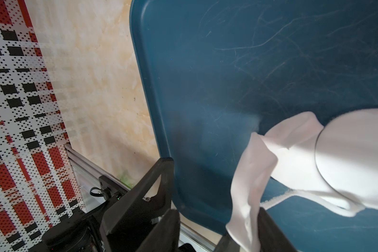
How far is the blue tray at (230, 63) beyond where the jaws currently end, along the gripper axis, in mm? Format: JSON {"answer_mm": 89}
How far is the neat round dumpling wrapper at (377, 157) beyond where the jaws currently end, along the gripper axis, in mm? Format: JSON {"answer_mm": 25}
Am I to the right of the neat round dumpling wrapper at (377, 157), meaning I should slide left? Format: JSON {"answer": false}
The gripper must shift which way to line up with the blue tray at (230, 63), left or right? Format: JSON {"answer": "right"}
